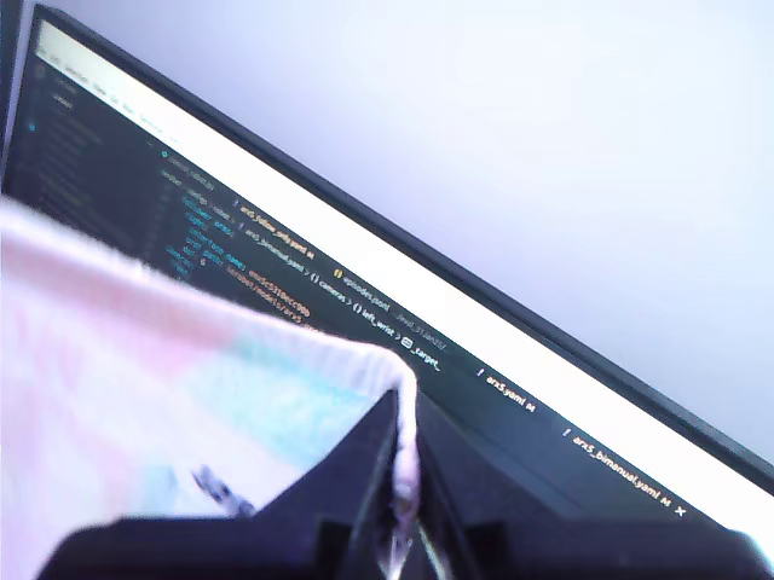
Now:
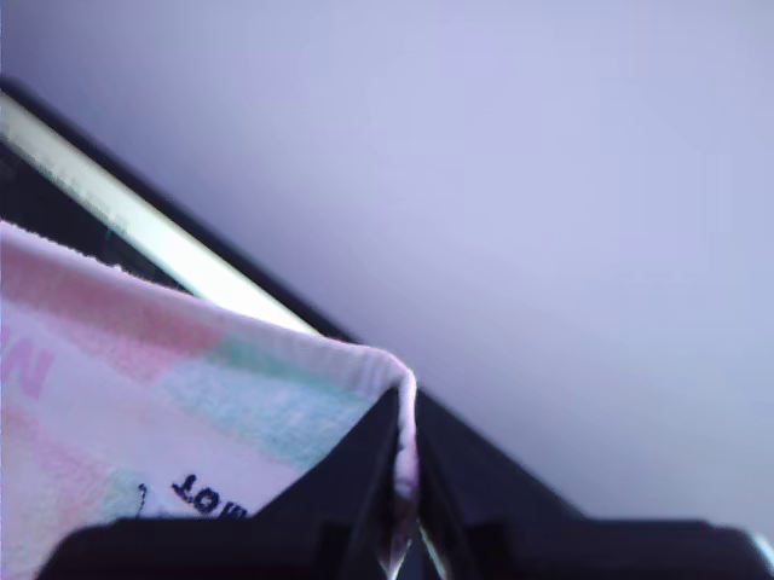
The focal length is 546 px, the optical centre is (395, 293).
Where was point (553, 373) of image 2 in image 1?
[645, 277]
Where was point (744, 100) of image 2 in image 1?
out of view
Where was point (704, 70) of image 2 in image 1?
out of view
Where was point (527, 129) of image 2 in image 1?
out of view
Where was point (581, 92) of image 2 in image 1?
out of view
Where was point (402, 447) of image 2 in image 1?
moved
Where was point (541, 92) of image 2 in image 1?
out of view
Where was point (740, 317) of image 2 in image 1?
out of view
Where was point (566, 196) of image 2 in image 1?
[657, 70]
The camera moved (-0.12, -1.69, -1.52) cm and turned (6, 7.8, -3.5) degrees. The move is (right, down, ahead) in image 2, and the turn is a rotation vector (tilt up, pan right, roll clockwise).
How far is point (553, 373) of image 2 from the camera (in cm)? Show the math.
Same point in image 1: (645, 277)
Lens distortion: small
Corrected for the turn = (645, 277) rotated by (-6, -7.8, 3.5) degrees = (559, 346)
Disparity in y = 346 - 373 = -27 px
Pixels from centre = 346 - 293 = 53 px
Depth = (focal length * move down - pixels from centre * move ahead) / disparity = (546 * (-1.69) - 53 * (-1.52)) / (-27) = (-922.74 - (-80.56)) / (-27) = -842.18 / (-27) = 31.2 cm
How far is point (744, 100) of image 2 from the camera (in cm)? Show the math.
Same point in image 1: out of view, so can't triangulate
Estimated depth ~ 26.9 cm
